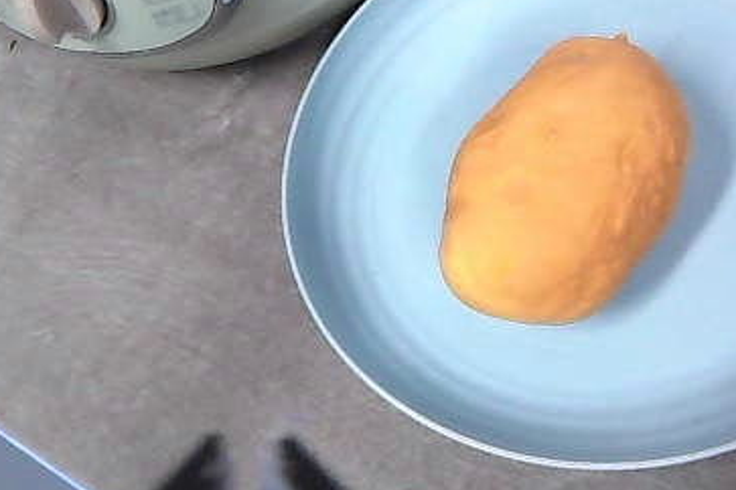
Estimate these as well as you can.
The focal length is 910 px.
the potato measured length = 8.7 centimetres
true width of the potato = 6.1 centimetres
the potato distance from viewpoint = 25.5 centimetres
